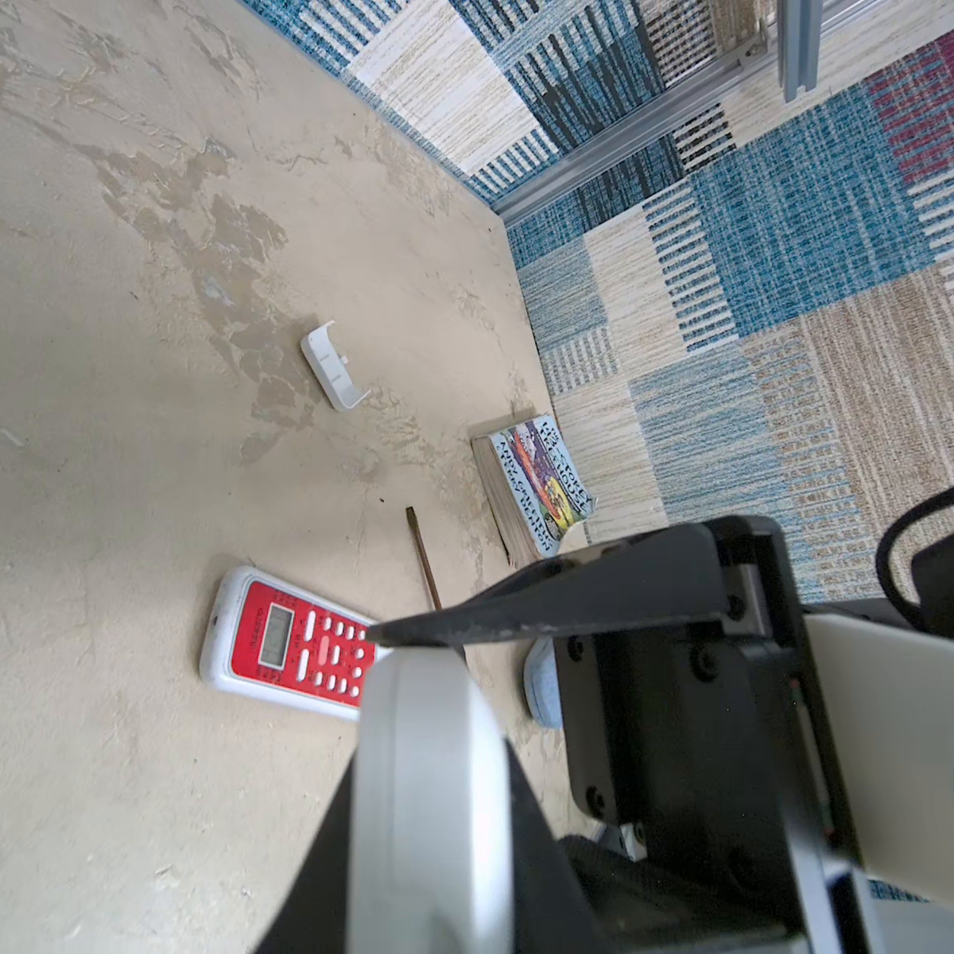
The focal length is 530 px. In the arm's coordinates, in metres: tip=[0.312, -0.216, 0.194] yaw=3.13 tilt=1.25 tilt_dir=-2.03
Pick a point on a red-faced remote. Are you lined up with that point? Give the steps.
Red-faced remote: pixel (296, 639)
Going straight down, the gripper lands at: (19, 797)
Offset right in the image ≈ 0.096 m
Offset up in the image ≈ 0.067 m
Image right, in the arm's axes = (cos(yaw), sin(yaw)) = (cos(3.13), sin(3.13)) = (-1.000, 0.012)
Image up, in the arm's axes = (-sin(yaw), cos(yaw)) = (-0.012, -1.000)
Move = offset right × image right + offset up × image up = 0.096 × (-1.000, 0.012) + 0.067 × (-0.012, -1.000) = (-0.097, -0.066) m
Goal = tip + move = (0.312, -0.216) + (-0.097, -0.066) = (0.215, -0.282) m
Distance to move = √((-0.097)² + (-0.066)²) = 0.117 m
Lined up (within 0.02 m)? 0.117 ≥ 0.02, so no
